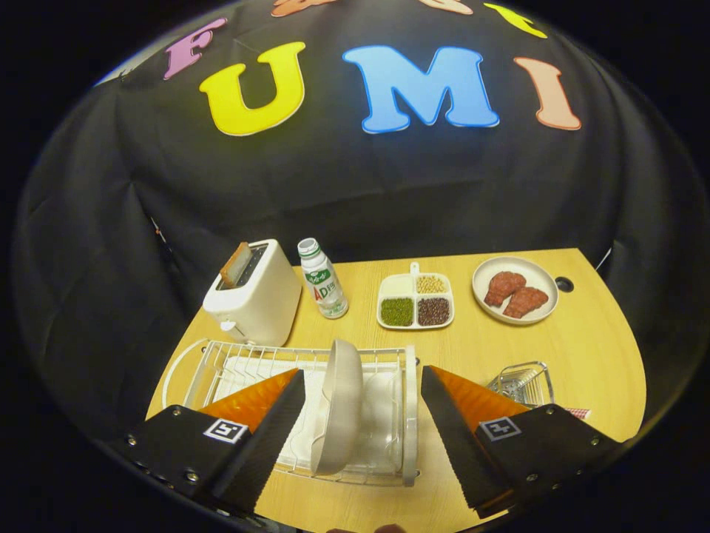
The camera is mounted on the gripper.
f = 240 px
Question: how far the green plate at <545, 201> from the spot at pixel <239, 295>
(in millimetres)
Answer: Green plate not visible.

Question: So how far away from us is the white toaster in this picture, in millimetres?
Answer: 391

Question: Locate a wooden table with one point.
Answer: <478, 347>

